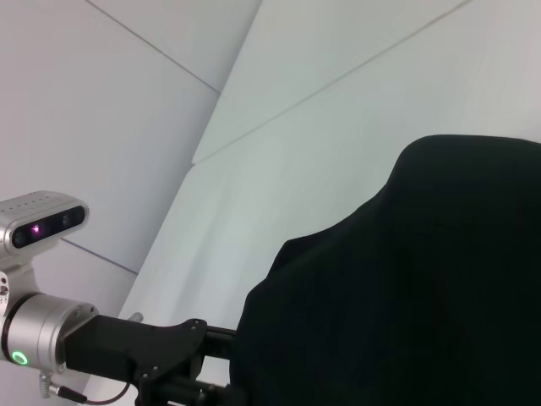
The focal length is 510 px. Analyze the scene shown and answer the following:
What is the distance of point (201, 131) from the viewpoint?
101.4 centimetres

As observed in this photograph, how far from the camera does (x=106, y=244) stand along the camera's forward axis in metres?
0.90

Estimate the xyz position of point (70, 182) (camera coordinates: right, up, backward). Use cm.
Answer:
(-35.0, 3.8, -88.2)

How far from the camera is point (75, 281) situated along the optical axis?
33.99 inches

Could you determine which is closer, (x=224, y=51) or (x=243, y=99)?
(x=243, y=99)

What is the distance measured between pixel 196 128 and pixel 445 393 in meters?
0.83

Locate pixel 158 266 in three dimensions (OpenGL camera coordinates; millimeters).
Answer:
(-179, -94, -788)

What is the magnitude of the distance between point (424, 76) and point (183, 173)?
62.6 centimetres

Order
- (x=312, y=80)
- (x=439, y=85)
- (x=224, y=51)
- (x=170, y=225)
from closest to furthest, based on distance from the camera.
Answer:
(x=439, y=85) < (x=312, y=80) < (x=170, y=225) < (x=224, y=51)

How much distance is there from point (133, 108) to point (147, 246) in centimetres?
25.7

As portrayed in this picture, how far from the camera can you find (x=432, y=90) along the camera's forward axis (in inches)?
16.48

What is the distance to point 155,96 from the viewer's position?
3.205 ft

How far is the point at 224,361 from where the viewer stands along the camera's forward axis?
0.47m

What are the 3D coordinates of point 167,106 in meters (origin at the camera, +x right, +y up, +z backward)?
(-0.206, 0.189, -0.986)

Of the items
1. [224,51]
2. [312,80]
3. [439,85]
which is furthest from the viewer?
[224,51]

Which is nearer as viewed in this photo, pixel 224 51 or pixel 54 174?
pixel 54 174

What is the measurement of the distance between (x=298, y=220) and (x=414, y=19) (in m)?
0.23

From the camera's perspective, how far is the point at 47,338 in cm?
39.7

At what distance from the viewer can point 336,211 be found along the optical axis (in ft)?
1.46

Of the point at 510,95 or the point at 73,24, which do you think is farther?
the point at 73,24

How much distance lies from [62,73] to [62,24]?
0.289 feet

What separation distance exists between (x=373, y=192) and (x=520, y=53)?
142mm

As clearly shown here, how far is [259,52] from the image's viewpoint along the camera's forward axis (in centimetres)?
91.9
